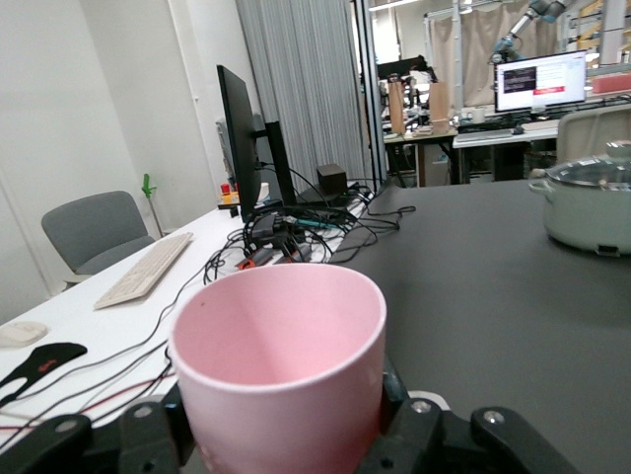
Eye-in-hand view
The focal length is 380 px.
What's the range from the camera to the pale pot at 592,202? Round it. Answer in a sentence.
The distance from the camera to the pale pot at 592,202 comes out to 0.7 meters.
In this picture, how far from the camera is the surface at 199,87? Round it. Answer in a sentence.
The z-distance from the camera to the surface at 199,87 is 2.2 meters.
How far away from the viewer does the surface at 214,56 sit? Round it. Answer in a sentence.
From where the picture was taken, the surface at 214,56 is about 2.3 meters away.
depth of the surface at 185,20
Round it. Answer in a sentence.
The depth at the surface at 185,20 is 2.1 meters.
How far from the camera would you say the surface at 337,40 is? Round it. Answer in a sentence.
The camera is separated from the surface at 337,40 by 2.4 meters.
